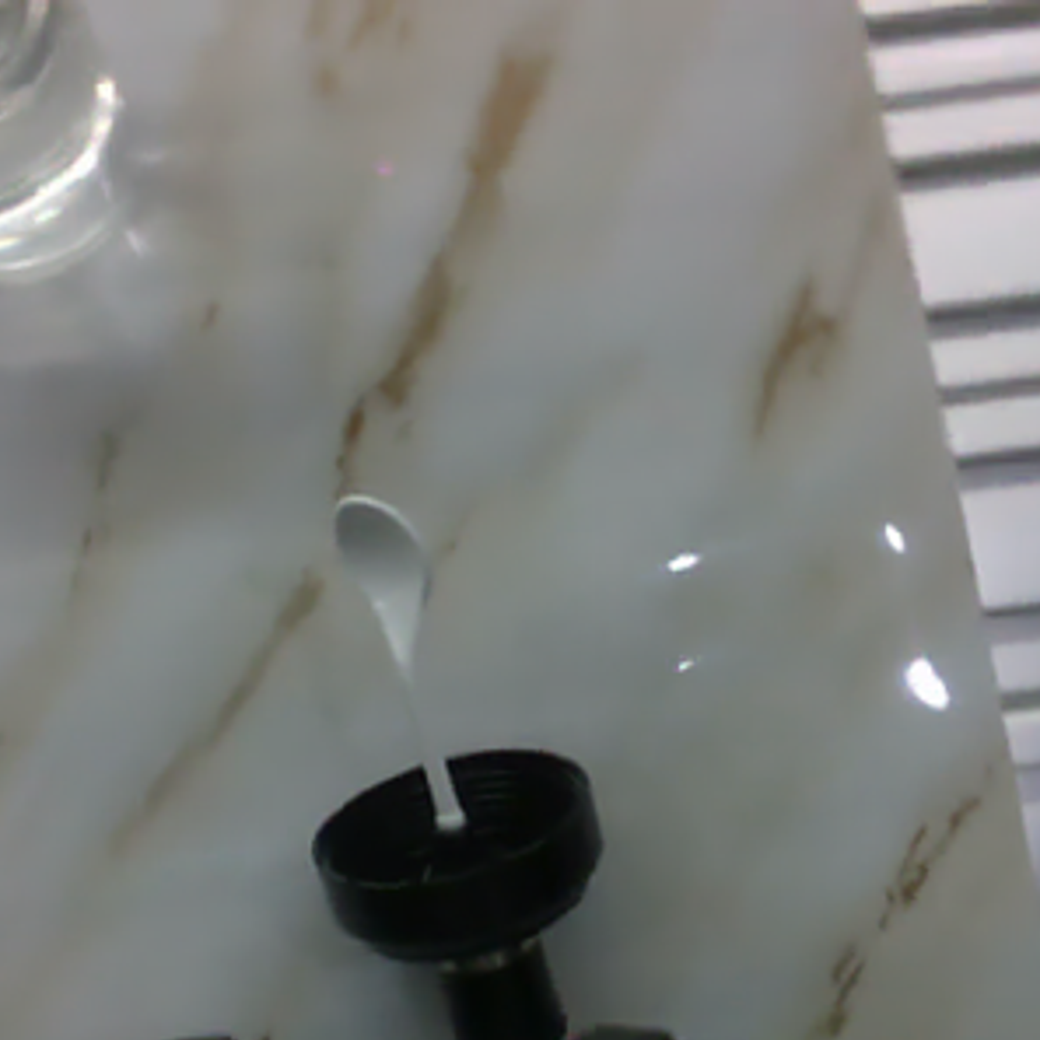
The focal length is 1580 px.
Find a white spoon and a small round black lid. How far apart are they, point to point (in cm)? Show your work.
White spoon: at (383, 558), depth: about 34.2 cm
Small round black lid: at (439, 894), depth: about 33.4 cm
Difference in the image plane: about 7.2 cm
Depth difference = 34.2 - 33.4 = 0.8 cm
Distance = sqrt(difference in the image plane^2 + depth difference^2) = sqrt(7.2^2 + 0.8^2) = 7.2 cm
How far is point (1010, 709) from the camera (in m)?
0.406
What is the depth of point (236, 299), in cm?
41.1
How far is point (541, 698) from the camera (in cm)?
40.0
